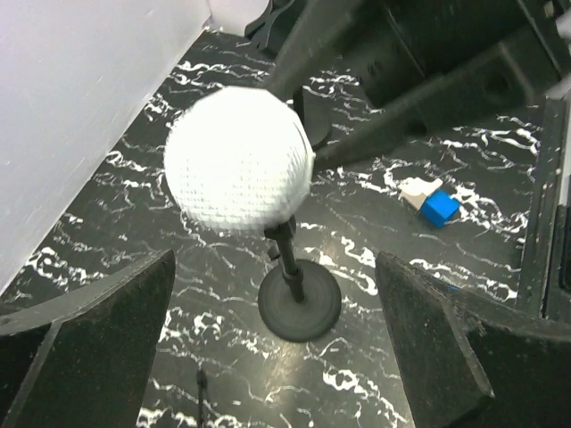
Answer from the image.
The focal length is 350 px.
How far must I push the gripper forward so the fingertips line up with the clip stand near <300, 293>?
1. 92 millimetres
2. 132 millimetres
2.
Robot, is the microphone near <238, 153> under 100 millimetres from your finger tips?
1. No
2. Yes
2.
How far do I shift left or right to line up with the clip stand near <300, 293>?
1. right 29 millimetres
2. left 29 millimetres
1.
